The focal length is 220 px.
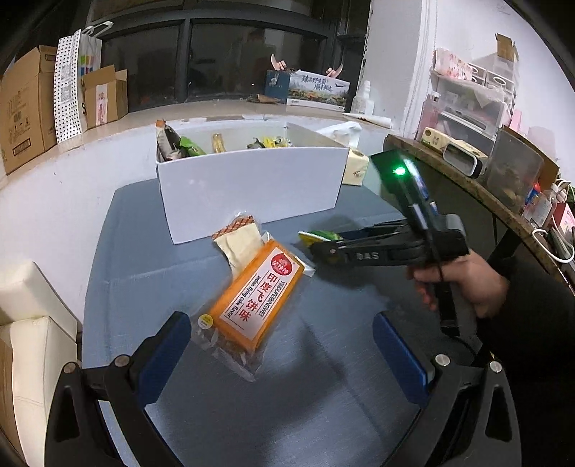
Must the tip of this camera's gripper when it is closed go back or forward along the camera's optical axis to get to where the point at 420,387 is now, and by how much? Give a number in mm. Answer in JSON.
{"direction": "back", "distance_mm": 74}

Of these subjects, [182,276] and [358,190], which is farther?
[358,190]

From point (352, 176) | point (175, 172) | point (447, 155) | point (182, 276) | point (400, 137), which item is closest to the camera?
point (175, 172)

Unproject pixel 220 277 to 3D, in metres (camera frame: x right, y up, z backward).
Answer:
(-0.075, -0.033, -0.252)

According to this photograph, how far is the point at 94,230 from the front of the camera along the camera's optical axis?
1.378 feet

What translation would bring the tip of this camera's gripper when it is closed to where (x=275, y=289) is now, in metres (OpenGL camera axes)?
(-0.008, -0.008, -0.096)

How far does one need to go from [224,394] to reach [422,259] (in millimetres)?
208

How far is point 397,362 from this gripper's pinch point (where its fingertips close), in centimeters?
7.4

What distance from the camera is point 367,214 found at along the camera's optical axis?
0.41 meters

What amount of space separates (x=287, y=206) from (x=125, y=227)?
273 millimetres

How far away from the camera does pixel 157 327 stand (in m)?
0.19

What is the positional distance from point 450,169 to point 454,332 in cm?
53.2

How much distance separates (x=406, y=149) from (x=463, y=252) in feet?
2.05

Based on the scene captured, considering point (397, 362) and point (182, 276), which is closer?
point (397, 362)

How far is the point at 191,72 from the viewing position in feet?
2.21

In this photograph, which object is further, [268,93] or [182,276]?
[268,93]

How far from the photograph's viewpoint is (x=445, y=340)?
211 millimetres

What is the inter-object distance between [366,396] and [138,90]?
1.17 meters

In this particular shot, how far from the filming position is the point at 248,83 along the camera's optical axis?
2.675 feet

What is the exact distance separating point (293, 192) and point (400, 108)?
2.280 feet

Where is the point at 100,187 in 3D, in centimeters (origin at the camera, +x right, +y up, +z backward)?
(-43.0, 14.4, -37.1)

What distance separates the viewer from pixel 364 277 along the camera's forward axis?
0.917 feet

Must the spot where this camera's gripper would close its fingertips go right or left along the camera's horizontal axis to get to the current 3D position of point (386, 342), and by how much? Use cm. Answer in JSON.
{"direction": "right", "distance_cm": 4.8}

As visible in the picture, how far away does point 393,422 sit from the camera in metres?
0.14

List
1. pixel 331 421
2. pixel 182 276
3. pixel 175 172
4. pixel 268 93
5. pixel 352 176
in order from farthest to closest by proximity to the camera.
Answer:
pixel 268 93
pixel 352 176
pixel 182 276
pixel 175 172
pixel 331 421

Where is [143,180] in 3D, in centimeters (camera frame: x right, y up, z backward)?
(-32.8, 16.0, -42.4)

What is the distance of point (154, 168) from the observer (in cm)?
42.1
